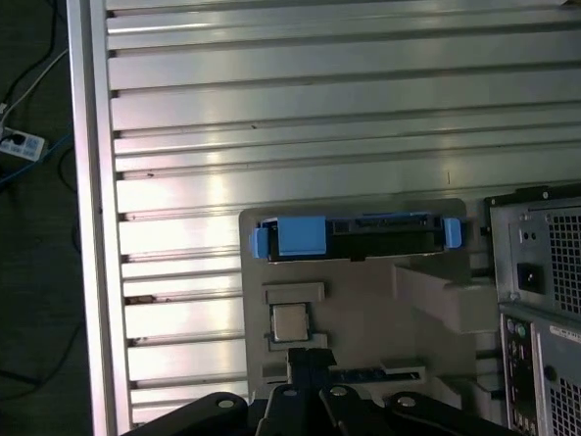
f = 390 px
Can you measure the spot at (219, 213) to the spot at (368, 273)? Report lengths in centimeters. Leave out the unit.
15.2
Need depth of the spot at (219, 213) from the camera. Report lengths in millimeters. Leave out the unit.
371
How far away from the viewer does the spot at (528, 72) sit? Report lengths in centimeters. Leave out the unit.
38.6
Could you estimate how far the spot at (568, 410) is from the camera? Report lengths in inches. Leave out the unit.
11.4
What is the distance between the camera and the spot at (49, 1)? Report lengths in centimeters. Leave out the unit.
120.6
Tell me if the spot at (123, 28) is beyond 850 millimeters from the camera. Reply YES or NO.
NO
